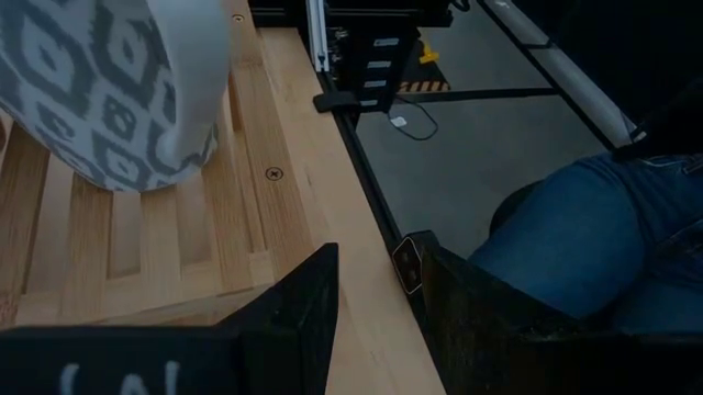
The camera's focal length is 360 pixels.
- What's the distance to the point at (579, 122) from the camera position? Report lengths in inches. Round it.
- Around 79 inches
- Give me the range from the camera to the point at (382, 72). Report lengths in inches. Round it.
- Around 26 inches
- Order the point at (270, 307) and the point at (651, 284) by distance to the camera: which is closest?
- The point at (270, 307)
